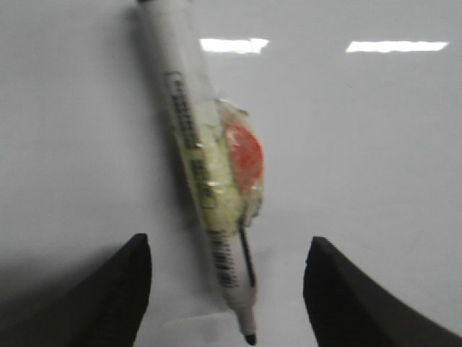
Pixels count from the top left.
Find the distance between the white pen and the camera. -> It's 4.5 inches away.
